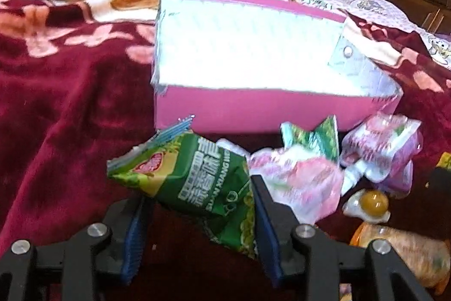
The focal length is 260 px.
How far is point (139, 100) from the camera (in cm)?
25.0
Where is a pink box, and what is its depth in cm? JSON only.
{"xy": [196, 19], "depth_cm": 32.8}
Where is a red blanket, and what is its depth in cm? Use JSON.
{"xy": [0, 120], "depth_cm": 18.1}
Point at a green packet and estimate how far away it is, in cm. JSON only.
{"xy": [193, 176], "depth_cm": 8.9}
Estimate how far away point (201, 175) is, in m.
0.091
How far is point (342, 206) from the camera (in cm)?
18.9
